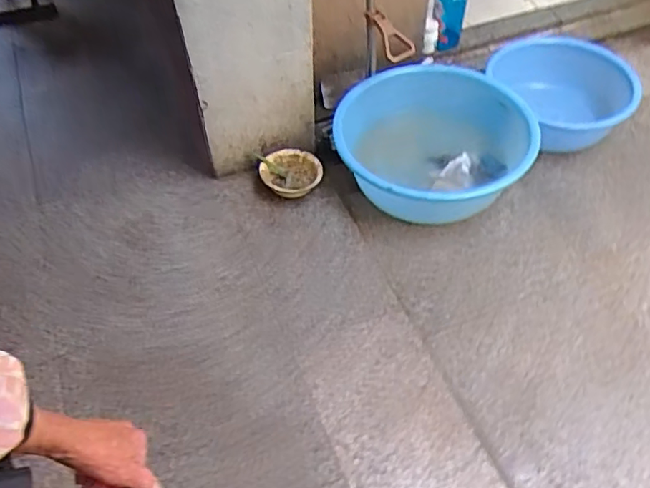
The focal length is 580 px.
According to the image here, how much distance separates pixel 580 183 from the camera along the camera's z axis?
66.16 inches

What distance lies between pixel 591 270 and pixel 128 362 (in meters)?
1.168

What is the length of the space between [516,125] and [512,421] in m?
0.816

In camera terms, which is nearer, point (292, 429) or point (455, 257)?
point (292, 429)

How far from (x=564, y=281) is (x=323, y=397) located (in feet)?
2.267

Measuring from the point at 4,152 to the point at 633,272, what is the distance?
1850mm

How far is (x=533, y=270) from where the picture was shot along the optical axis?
1502 millimetres

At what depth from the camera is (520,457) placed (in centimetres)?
121.2

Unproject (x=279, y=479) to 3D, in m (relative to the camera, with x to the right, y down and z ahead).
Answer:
(-0.091, 0.471, 1.162)

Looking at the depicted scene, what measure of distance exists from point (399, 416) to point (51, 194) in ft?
3.764

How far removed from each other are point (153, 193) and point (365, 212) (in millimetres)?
605

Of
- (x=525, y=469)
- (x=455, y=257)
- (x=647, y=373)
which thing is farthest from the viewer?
(x=455, y=257)

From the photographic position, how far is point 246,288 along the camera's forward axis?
1443 mm

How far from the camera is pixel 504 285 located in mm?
1471

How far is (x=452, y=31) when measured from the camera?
204.9 cm

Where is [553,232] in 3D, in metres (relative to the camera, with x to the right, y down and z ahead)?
(0.628, -0.033, 1.578)

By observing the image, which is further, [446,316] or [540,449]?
[446,316]

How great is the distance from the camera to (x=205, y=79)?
1.446m

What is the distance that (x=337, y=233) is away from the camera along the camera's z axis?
1575 mm

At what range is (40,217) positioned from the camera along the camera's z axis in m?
1.603

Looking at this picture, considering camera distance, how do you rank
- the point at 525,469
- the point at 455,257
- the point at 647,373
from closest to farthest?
the point at 525,469 < the point at 647,373 < the point at 455,257

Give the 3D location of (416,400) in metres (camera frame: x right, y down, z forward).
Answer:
(0.202, 0.346, 1.276)

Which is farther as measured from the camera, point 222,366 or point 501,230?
point 501,230
